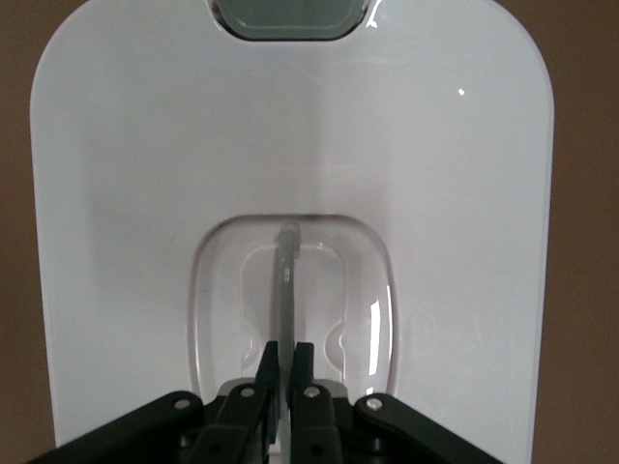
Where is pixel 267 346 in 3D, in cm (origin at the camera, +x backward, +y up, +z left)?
(-15.7, -4.6, 1.9)

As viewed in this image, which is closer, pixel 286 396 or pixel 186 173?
pixel 286 396

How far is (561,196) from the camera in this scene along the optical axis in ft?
0.578

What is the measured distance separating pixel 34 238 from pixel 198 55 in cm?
11.1

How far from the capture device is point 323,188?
159mm

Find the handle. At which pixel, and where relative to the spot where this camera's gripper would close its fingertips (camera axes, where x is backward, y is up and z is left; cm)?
(286,280), offset (0.3, 4.3, 0.1)

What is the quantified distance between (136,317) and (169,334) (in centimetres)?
1.7

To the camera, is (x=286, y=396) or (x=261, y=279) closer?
(x=286, y=396)

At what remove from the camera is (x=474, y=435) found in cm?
18.2

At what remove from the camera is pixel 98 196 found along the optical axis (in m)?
0.162

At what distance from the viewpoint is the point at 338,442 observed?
89mm

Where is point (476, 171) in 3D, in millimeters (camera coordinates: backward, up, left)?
(-162, 28, -71)

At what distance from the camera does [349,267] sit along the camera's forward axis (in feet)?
0.546

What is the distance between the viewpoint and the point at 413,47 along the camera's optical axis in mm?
154

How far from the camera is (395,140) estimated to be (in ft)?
0.521

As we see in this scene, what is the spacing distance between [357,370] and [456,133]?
114 millimetres

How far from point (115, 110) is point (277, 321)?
11.4 centimetres

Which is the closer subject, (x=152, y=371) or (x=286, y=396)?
(x=286, y=396)
